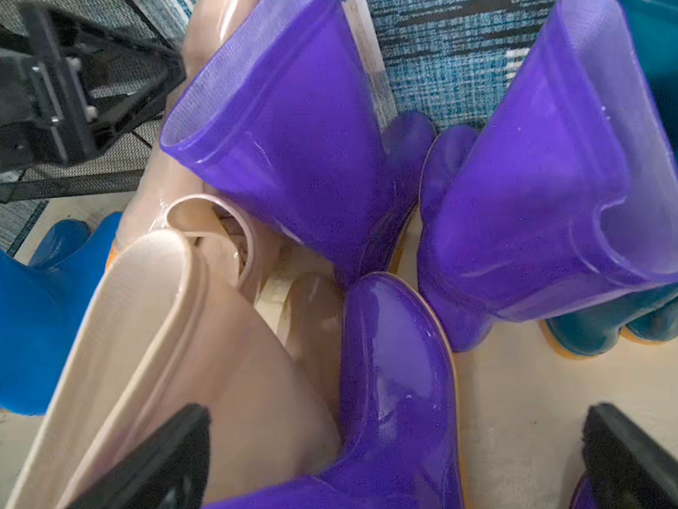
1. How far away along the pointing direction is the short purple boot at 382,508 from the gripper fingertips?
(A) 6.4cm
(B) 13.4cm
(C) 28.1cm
(A) 6.4cm
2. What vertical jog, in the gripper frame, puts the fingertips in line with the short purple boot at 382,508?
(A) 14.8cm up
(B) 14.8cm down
(B) 14.8cm down
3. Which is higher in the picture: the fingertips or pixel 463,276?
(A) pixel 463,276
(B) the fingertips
(A) pixel 463,276
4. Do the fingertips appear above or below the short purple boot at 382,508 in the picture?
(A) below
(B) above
(B) above
